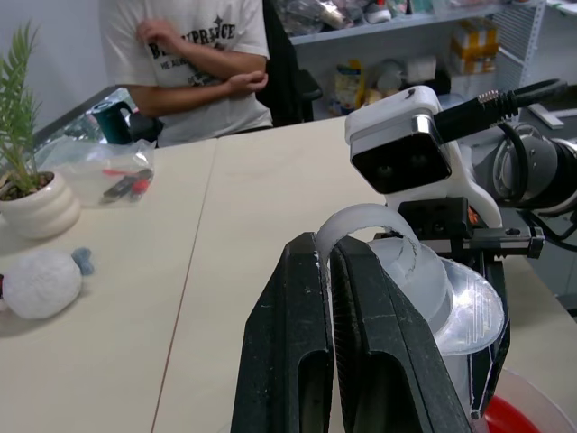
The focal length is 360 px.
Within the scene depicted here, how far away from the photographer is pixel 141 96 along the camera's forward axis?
997 millimetres

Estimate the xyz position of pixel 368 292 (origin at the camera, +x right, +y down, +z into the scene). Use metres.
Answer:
(0.016, 0.015, 0.071)

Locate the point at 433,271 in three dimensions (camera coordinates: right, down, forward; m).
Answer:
(0.043, 0.016, 0.106)

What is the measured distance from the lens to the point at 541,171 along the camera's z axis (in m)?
0.26

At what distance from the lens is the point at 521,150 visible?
0.792 ft

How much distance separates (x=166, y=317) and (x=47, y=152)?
465 millimetres

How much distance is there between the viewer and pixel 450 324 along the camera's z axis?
0.11m

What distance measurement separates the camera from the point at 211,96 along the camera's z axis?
101.1cm

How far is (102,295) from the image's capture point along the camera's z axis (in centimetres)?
42.8

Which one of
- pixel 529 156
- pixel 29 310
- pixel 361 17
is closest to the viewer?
pixel 529 156

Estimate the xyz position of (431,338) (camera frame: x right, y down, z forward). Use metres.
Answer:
(0.026, 0.022, 0.064)

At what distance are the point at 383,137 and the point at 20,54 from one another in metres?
0.50

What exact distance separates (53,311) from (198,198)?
25.2 cm

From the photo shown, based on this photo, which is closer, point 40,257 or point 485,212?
point 485,212

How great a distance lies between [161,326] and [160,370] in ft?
0.17

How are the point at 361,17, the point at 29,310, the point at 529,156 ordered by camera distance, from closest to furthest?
the point at 529,156 < the point at 29,310 < the point at 361,17

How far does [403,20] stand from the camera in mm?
1391

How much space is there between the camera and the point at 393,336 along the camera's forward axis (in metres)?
0.06

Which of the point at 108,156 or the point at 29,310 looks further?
the point at 108,156

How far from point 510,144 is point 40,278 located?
46.6 cm

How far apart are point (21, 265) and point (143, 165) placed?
0.970ft

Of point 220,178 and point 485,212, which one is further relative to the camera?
point 220,178

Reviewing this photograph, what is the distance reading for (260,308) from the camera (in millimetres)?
71
